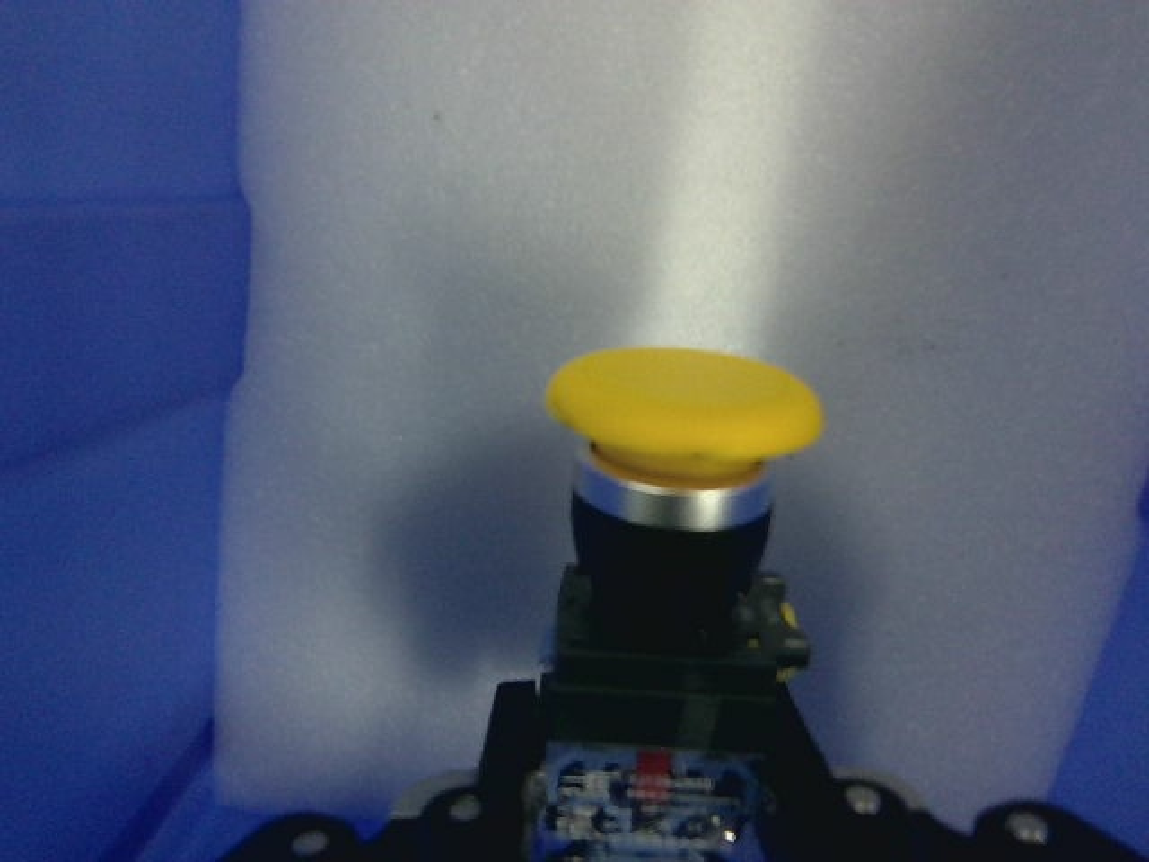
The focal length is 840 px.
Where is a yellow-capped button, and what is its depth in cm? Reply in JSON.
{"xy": [684, 413], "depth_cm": 12.4}
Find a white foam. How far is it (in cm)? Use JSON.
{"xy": [887, 198], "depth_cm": 14.8}
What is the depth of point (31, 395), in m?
0.11
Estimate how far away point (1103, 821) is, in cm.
16.4
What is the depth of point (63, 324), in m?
0.11
